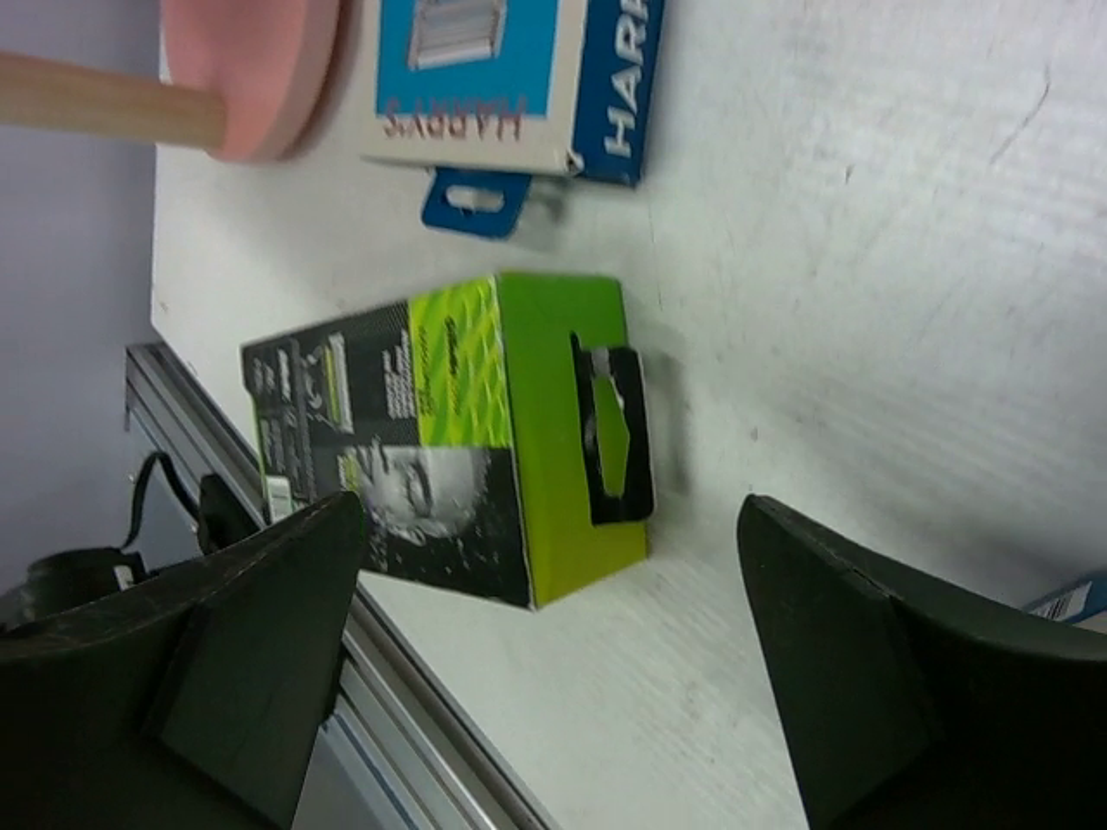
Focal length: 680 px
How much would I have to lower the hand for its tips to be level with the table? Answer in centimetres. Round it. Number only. 8
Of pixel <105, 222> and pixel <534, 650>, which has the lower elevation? pixel <534, 650>
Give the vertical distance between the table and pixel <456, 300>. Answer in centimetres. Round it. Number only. 5
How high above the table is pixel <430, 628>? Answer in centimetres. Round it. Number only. 0
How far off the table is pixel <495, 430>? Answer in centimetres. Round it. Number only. 6
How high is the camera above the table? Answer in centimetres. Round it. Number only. 18
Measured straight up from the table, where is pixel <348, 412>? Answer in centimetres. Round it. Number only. 6
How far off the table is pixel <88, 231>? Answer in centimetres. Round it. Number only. 4
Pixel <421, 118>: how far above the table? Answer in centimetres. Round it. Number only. 3
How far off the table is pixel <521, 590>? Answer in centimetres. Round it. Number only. 6
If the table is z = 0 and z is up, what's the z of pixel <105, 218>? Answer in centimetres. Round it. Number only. 3
